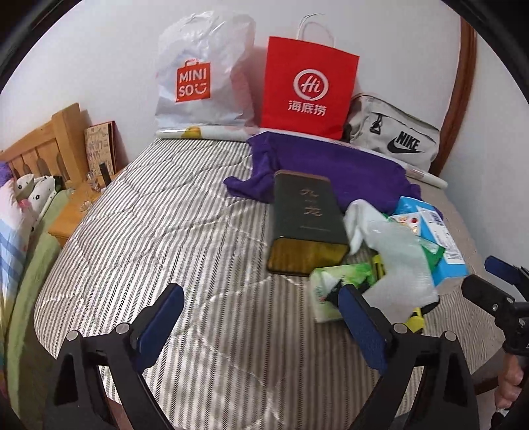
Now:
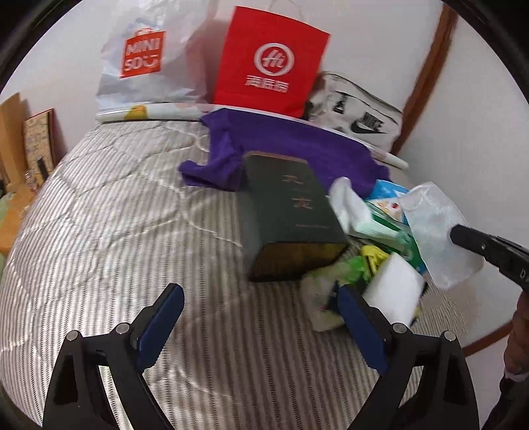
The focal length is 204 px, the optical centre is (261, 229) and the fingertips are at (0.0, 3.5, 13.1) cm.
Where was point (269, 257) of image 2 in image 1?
[281, 252]
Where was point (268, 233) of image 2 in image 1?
[278, 231]
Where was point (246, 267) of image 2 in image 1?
[266, 260]
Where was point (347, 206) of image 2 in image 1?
[364, 219]
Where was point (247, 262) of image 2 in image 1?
[267, 257]
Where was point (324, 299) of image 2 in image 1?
[326, 293]
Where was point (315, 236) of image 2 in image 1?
[317, 236]
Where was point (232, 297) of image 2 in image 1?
[252, 282]
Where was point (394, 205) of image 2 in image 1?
[413, 219]
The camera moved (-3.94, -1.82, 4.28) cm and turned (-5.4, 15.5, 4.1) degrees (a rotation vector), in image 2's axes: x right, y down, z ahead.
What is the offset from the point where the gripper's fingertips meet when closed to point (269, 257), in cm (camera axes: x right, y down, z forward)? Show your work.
In image 1: (281, 252)
Lens distortion: small
Without the rotation = (281, 252) rotated by (5.4, -15.5, -4.1) degrees = (226, 233)
Parallax in x = 226 − 269 = -43 px
Pixels from centre = 226 − 261 = -35 px
Depth = (focal length × move right − pixels from centre × move ahead) ÷ parallax = (204 × (-3.94) − (-35) × 4.28) ÷ (-43) = (-803.76 − (-149.8)) ÷ (-43) = -653.96 ÷ (-43) = 15.2 cm
Right of the camera = (x − centre x) × depth ÷ focal length = (269 − 261) × 15.2 ÷ 204 = 0.6 cm
Down from the camera = (y − centre y) × depth ÷ focal length = (257 − 229) × 15.2 ÷ 204 = 2.1 cm
From the fingertips = (right, down, depth) − fingertips = (0.6, 2.1, 15.2) − (0.0, 3.5, 13.1) = (0.6, -1.4, 2.1) cm
Between the fingers? no
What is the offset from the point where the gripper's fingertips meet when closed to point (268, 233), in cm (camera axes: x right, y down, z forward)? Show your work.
In image 1: (278, 231)
Lens distortion: small
Without the rotation = (278, 231) rotated by (5.4, -15.5, -4.1) degrees = (222, 212)
Parallax in x = 222 − 268 = -46 px
Pixels from centre = 222 − 261 = -39 px
Depth = (focal length × move right − pixels from centre × move ahead) ÷ parallax = (204 × (-3.94) − (-39) × 4.28) ÷ (-46) = (-803.76 − (-166.92)) ÷ (-46) = -636.84 ÷ (-46) = 13.8 cm
Right of the camera = (x − centre x) × depth ÷ focal length = (268 − 261) × 13.8 ÷ 204 = 0.5 cm
Down from the camera = (y − centre y) × depth ÷ focal length = (233 − 229) × 13.8 ÷ 204 = 0.3 cm
From the fingertips = (right, down, depth) − fingertips = (0.5, 0.3, 13.8) − (0.0, 3.5, 13.1) = (0.5, -3.2, 0.7) cm
Between the fingers? no
